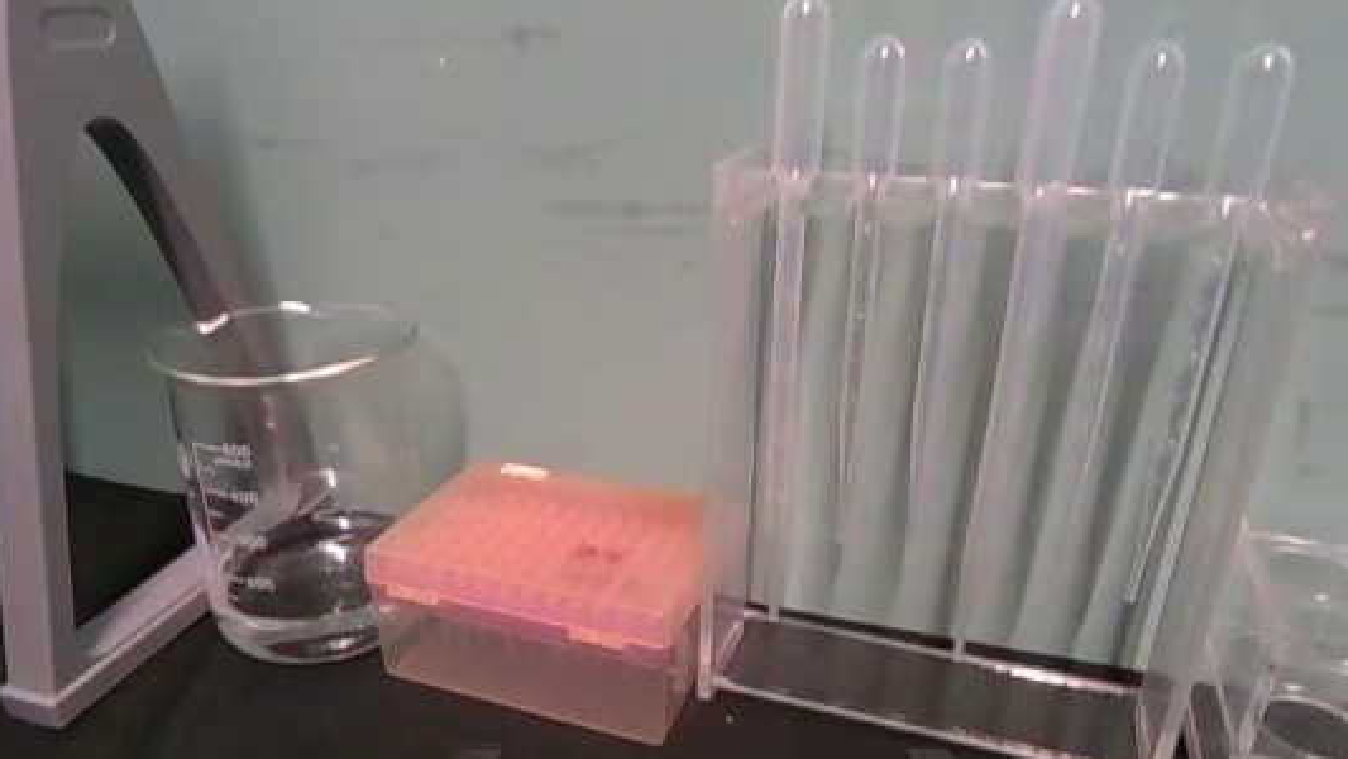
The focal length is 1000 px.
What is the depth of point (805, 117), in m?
0.324
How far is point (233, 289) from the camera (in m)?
0.399
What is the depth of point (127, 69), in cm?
33.3
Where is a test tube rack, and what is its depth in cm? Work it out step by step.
Position in the image: (974, 368)
Edges: (714, 302), (1266, 431)
Span in pixels = sqrt((1266 - 714)^2 + (431 - 302)^2) = 567 px
Actual span ≈ 17.8 cm
Distance = focal length * actual span / span in pixels = 1000 * 17.8 / 567 = 31.4 cm
